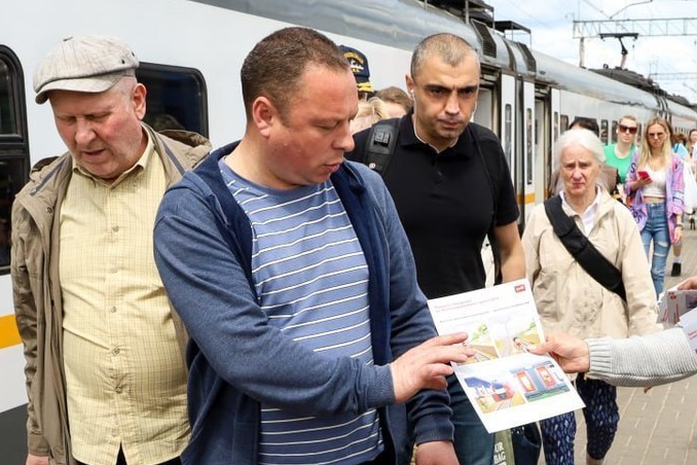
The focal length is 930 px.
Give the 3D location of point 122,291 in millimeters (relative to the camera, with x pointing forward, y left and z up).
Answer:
(2449, 588, -154)

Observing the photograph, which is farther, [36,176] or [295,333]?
[36,176]

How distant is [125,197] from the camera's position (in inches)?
98.9

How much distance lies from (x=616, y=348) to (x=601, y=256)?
72.8 inches

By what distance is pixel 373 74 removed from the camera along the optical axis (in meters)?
7.38

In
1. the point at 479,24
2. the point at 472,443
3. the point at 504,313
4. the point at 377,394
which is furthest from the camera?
the point at 479,24

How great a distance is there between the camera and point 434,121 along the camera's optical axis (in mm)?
3102

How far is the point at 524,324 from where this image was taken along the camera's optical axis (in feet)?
7.76

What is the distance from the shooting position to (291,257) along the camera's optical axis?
2.01 m

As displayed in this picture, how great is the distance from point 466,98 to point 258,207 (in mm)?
1276

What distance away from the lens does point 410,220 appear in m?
3.20

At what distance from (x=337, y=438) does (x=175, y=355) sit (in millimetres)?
615

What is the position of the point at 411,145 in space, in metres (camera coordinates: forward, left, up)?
(3.24, -0.22, 0.30)

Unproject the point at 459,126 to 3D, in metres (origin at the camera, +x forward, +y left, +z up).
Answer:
(3.09, -0.37, 0.35)

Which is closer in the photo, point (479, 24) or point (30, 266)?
point (30, 266)

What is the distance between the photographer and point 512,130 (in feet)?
37.3

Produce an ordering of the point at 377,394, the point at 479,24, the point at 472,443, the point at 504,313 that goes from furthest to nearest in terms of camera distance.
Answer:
1. the point at 479,24
2. the point at 472,443
3. the point at 504,313
4. the point at 377,394

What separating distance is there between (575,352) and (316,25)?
440cm

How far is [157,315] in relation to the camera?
2.46 metres

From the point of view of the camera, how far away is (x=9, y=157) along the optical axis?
371 cm

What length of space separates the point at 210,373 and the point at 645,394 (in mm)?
4598

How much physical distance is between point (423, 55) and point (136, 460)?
157cm
